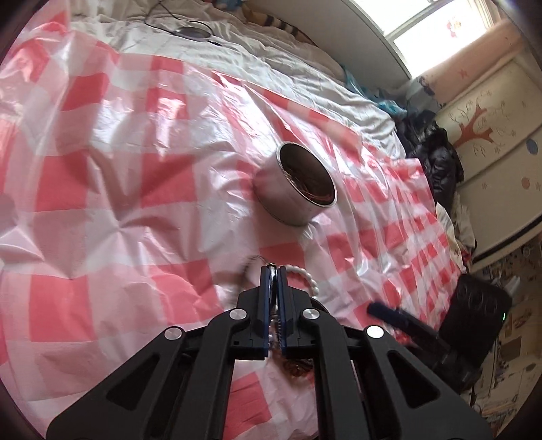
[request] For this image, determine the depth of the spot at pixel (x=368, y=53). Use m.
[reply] About 0.827 m.
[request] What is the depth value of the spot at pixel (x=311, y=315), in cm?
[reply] About 7.8 cm.
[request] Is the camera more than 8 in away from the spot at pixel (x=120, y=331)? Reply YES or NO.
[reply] NO.
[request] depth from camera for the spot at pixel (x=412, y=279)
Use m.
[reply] About 0.364 m.
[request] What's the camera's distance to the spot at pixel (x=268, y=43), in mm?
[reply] About 550 mm.
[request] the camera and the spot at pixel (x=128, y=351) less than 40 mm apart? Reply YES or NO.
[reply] NO.
